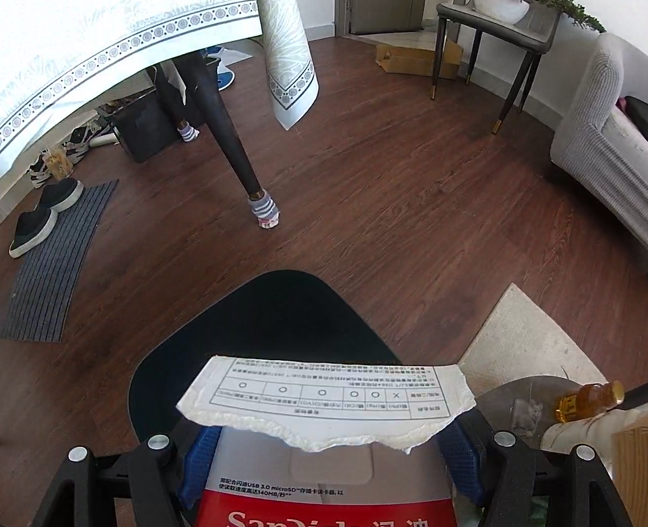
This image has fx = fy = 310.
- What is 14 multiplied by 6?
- 84
- Is it the case that the spot at <372, 275> is closer to the camera than the spot at <369, 95>?
- yes
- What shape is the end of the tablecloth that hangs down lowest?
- A pointed corner
- farther from camera: the spot at <168, 253> or the spot at <93, 156>? Answer in a sentence.
- Between the spot at <168, 253> and the spot at <93, 156>, the one lying at greater depth is the spot at <93, 156>.
- Looking at this photo, is the spot at <532, 234> or the bin located at <257, 321> farther from where the picture was taken? Answer in a sentence.
- Of the spot at <532, 234> and the bin located at <257, 321>, the one farther from the camera is the spot at <532, 234>.
- For this image, determine the depth of the spot at <567, 196>. Answer in a sentence.
- The camera is separated from the spot at <567, 196> by 78.6 cm.
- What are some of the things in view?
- Shoes, a floor mat, a table, a tablecloth, a sofa, a plant, a cardboard box, a bottle, printed paper
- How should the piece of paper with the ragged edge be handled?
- Gently, so it doesn't tear further
